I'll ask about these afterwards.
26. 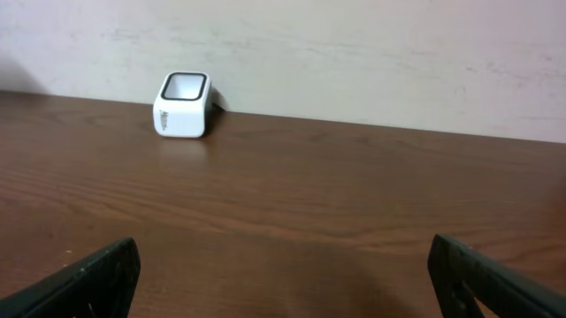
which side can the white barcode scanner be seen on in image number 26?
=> Left.
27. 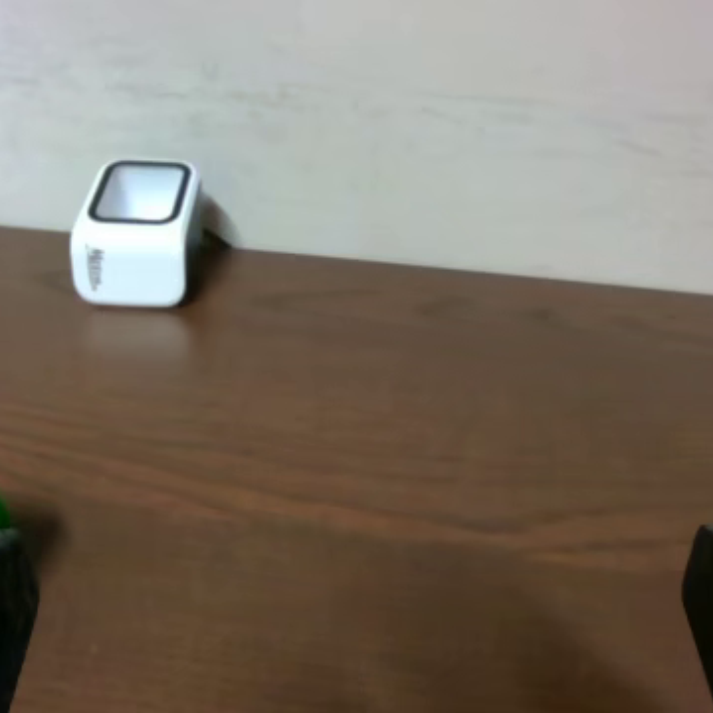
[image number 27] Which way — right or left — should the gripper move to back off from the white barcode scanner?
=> Right.
